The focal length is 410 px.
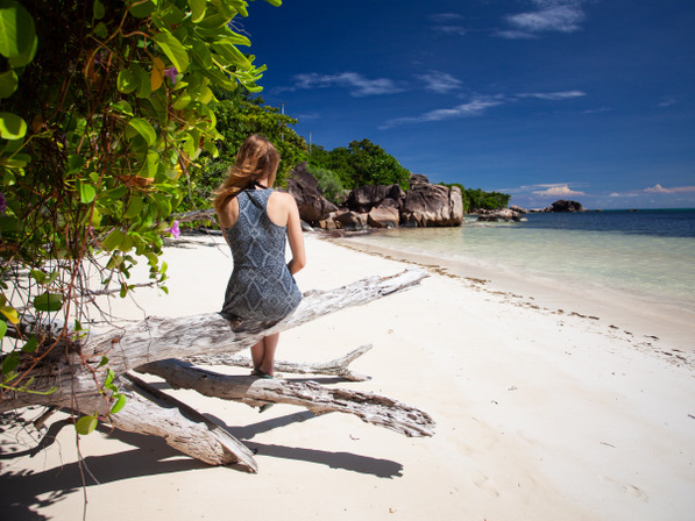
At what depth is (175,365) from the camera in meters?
2.77

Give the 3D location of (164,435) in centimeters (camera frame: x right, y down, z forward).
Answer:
(-102, 98, 225)

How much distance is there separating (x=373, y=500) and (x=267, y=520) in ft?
2.03

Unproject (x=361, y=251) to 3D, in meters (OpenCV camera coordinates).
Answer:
(0.59, -0.38, 17.69)

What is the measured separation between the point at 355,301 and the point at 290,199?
822mm

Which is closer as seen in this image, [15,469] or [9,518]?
[9,518]

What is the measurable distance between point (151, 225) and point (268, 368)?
1464mm

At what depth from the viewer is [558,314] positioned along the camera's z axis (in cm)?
746

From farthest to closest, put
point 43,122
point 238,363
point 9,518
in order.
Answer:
point 238,363 → point 9,518 → point 43,122

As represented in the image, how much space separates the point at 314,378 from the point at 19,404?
2453 millimetres

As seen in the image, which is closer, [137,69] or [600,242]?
[137,69]

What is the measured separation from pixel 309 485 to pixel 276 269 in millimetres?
1312

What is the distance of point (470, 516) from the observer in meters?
2.35

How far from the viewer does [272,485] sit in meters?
2.40

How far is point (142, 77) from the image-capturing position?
1.17 meters

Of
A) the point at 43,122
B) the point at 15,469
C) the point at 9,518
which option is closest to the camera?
the point at 43,122

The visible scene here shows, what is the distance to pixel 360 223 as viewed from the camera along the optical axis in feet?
115

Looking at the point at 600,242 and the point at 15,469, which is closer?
the point at 15,469

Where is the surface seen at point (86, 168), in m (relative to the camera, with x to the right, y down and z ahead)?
(-0.89, -0.32, 1.37)

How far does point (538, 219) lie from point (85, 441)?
3432 inches

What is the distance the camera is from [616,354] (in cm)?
543

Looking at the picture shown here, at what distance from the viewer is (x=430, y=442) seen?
3.02 metres

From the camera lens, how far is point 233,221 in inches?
100
